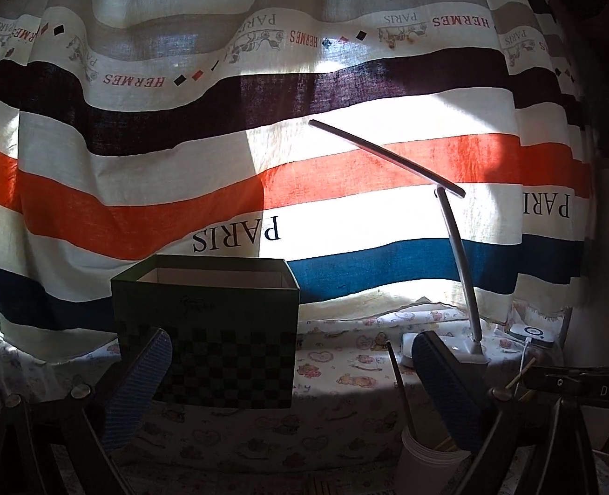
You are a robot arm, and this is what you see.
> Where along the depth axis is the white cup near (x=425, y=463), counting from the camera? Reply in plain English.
Roughly 9.1 inches from the viewpoint.
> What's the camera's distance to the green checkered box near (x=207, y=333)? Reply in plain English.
Around 9.2 inches.
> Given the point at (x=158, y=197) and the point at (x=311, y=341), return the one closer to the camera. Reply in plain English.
Looks like the point at (x=158, y=197).
